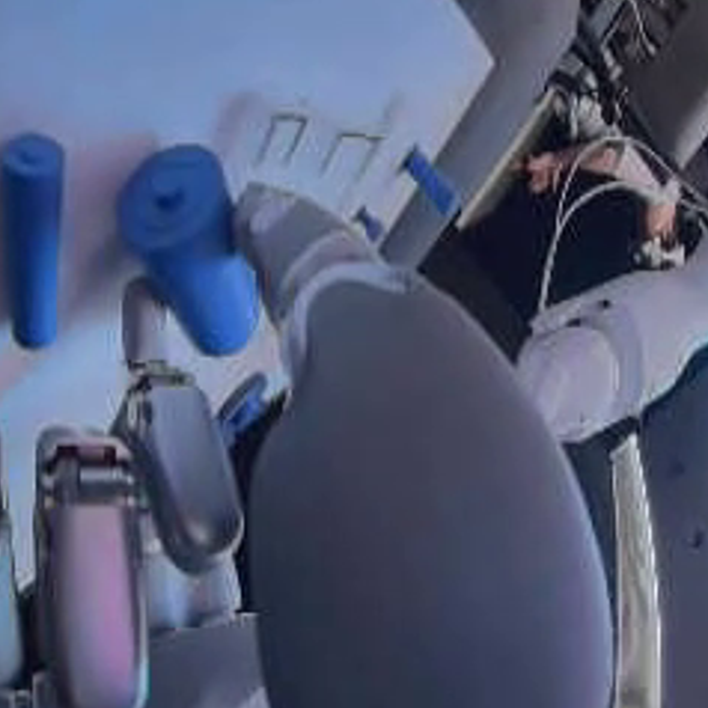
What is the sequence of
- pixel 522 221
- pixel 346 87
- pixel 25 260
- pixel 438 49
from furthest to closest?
pixel 522 221
pixel 438 49
pixel 346 87
pixel 25 260

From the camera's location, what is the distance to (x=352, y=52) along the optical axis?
0.15 metres

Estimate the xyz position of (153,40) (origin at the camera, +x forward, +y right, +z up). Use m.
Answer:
(0.081, -0.046, 0.065)

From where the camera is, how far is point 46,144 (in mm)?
65

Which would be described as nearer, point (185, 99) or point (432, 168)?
point (185, 99)

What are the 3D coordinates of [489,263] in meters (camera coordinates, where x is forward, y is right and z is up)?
(2.558, 0.880, 0.462)

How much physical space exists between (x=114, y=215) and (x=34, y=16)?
0.06 m

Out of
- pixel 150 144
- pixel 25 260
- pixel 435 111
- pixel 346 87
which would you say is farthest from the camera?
pixel 435 111

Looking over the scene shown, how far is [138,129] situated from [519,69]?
0.46 metres

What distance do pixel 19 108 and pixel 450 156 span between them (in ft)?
1.33

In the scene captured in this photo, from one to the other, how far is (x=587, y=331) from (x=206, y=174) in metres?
0.38

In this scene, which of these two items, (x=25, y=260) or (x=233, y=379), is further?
(x=233, y=379)

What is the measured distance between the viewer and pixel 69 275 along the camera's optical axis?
0.10 meters

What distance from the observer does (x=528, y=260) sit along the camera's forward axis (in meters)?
2.56

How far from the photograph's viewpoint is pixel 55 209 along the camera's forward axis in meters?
0.07

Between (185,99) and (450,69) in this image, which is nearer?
(185,99)

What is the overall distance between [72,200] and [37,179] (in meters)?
0.03

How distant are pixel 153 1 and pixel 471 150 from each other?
45.1 centimetres

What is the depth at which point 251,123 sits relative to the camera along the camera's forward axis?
132 millimetres

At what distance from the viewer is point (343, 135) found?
154 mm

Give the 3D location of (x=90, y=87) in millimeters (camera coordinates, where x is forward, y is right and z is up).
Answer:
(74, -59, 53)

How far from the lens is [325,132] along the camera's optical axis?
14.7cm

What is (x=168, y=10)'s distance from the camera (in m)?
0.08
